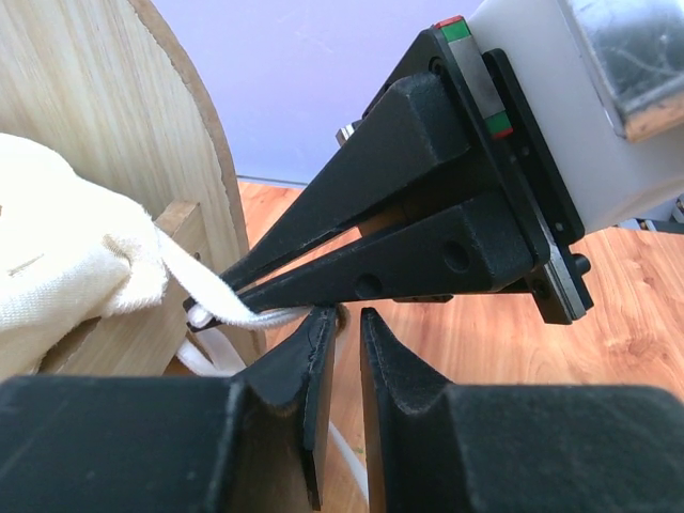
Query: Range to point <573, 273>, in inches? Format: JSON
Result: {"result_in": 4.1}
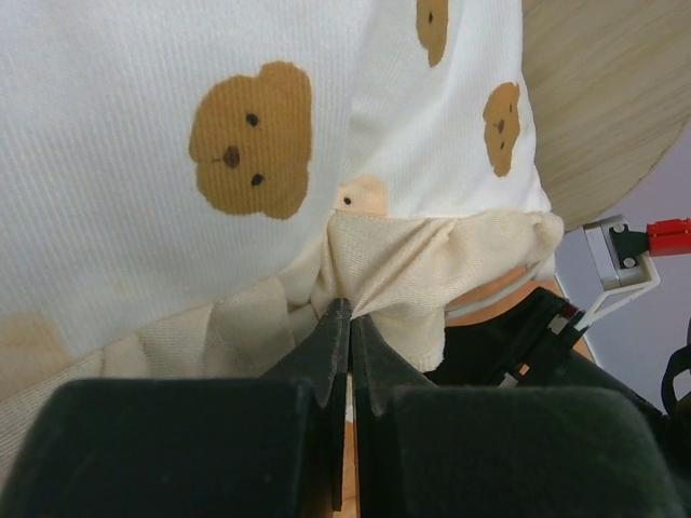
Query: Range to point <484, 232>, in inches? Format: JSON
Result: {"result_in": 6.5}
